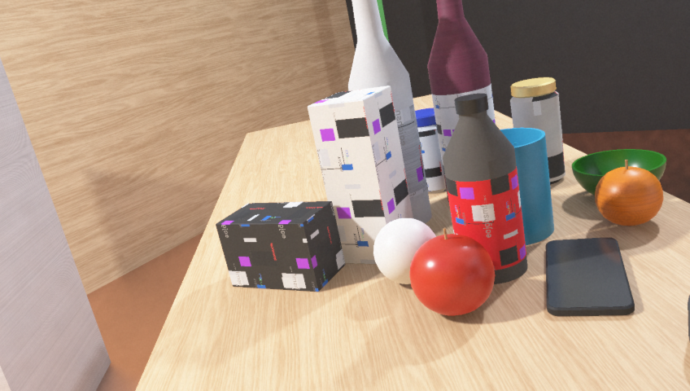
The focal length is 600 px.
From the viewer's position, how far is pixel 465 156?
21.40 inches

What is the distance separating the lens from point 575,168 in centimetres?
74.0

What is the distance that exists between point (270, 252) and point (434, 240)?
0.197m

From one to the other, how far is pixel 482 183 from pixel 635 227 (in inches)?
8.14

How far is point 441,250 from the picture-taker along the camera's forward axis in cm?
51.1

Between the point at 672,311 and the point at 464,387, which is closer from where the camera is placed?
the point at 464,387

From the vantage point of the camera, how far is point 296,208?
0.661m

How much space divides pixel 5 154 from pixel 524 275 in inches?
65.42

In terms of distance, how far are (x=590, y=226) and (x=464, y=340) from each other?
251mm

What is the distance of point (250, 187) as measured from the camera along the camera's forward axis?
3.596 ft

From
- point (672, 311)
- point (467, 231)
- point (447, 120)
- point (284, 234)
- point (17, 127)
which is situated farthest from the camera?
point (17, 127)

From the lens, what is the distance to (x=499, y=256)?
1.851ft

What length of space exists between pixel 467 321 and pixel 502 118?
0.784m

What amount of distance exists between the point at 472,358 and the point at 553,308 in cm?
8.8

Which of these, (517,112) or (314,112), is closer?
(314,112)

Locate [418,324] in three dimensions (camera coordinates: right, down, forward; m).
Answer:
(0.066, 0.115, 0.532)

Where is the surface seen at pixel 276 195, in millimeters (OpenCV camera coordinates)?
(-117, -1, 1016)

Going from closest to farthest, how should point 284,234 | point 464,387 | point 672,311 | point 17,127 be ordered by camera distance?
point 464,387
point 672,311
point 284,234
point 17,127

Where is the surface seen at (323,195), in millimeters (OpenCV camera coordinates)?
(-35, 1, 958)

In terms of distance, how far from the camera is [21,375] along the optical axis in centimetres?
159.2

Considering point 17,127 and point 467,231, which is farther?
point 17,127

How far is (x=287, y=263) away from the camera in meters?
0.637

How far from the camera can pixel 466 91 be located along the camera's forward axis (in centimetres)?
73.5
